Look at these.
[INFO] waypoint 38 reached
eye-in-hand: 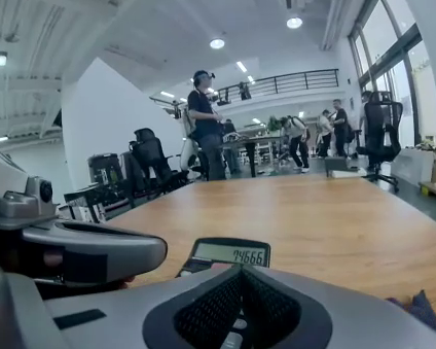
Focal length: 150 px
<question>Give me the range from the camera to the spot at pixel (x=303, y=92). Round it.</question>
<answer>roughly 5.1 metres</answer>
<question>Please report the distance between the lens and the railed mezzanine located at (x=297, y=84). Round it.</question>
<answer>roughly 5.1 metres</answer>
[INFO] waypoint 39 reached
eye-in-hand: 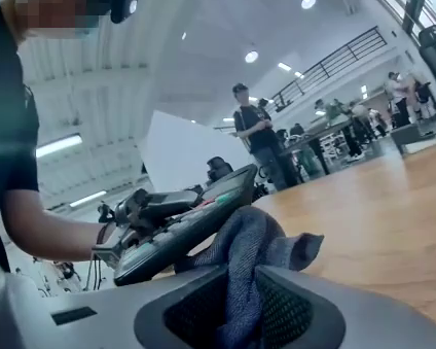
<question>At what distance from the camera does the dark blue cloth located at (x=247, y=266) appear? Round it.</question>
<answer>roughly 0.1 metres</answer>
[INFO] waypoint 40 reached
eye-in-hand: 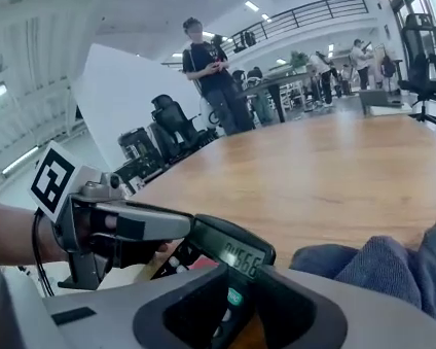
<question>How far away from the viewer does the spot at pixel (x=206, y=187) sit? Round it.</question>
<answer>roughly 0.4 metres</answer>
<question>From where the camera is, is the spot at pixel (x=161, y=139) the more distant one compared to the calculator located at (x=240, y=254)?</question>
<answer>yes</answer>
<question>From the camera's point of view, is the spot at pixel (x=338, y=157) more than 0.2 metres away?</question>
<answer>yes</answer>
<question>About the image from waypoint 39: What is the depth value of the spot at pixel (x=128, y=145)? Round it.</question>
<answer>roughly 3.5 metres</answer>
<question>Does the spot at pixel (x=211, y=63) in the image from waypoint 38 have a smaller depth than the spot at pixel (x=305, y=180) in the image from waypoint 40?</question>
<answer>no</answer>
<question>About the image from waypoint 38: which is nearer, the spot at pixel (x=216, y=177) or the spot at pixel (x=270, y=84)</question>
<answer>the spot at pixel (x=216, y=177)</answer>
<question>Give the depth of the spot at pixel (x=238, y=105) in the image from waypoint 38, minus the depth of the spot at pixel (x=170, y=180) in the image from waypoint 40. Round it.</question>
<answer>5.6 metres</answer>
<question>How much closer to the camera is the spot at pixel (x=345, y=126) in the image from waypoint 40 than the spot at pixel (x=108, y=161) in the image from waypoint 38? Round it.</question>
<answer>2.5 metres</answer>
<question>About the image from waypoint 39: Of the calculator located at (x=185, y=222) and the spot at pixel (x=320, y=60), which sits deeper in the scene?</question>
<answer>the spot at pixel (x=320, y=60)</answer>
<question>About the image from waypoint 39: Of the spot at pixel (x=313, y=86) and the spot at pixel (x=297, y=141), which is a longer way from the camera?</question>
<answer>the spot at pixel (x=313, y=86)</answer>
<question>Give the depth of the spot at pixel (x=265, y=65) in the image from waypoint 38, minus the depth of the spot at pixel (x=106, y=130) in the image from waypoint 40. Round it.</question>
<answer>2.6 metres</answer>
